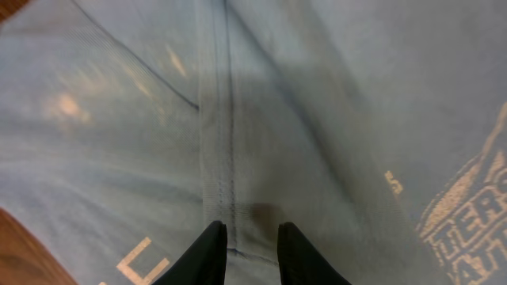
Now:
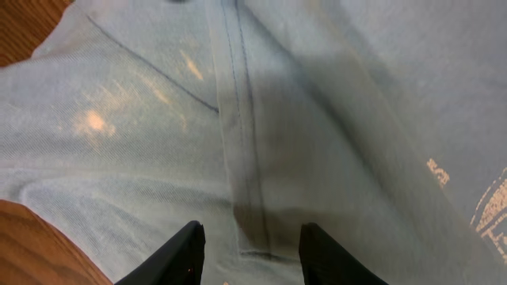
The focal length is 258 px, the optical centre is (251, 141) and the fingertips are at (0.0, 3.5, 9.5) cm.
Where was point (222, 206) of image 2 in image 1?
[192, 201]
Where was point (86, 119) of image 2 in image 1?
[58, 102]
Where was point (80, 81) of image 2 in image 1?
[55, 62]
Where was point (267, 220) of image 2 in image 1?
[235, 217]
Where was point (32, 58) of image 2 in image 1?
[2, 32]
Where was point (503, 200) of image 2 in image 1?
[443, 211]
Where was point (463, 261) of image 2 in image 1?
[407, 263]
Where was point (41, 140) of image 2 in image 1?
[5, 121]
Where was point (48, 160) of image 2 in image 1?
[11, 141]
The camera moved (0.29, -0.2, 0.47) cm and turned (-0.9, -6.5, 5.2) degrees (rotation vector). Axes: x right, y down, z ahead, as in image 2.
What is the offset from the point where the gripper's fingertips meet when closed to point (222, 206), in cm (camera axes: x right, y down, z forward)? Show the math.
Match in image 1: (192, 201)
Lens distortion: small
Corrected for the turn = (192, 201) rotated by (0.9, 6.5, -5.2) degrees = (228, 199)
Parallax in y = 199 − 206 = -7 px, too small to triangulate
Depth ≈ 12.5 cm
Right of the camera = (x − centre x) × depth ÷ focal length = (222 − 251) × 12.5 ÷ 258 = -1.4 cm
Down from the camera = (y − centre y) × depth ÷ focal length = (206 − 141) × 12.5 ÷ 258 = 3.1 cm
Offset = (right, down, depth) − fingertips = (-1.4, 3.1, 12.5) − (0.0, 3.5, 9.5) = (-1.4, -0.4, 3.0) cm
Between the fingers? no
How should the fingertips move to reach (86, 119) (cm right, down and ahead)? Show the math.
Match in image 1: (58, 102)
Lens distortion: small
Corrected for the turn = (58, 102) rotated by (0.9, 6.5, -5.2) degrees = (97, 116)
Parallax in x = 97 − 86 = 11 px
Pixels from centre = 97 − 251 = -154 px
Depth = (focal length × move right − pixels from centre × move ahead) ÷ parallax = (258 × 0.29 − (-154) × 0.47) ÷ 11 = (74.82 − (-72.38)) ÷ 11 = 147.2 ÷ 11 = 13.4 cm
Right of the camera = (x − centre x) × depth ÷ focal length = (86 − 251) × 13.4 ÷ 258 = -8.6 cm
Down from the camera = (y − centre y) × depth ÷ focal length = (119 − 141) × 13.4 ÷ 258 = -1.1 cm
Offset = (right, down, depth) − fingertips = (-8.6, -1.1, 13.4) − (0.0, 3.5, 9.5) = (-8.6, -4.6, 3.9) cm
Between the fingers? no
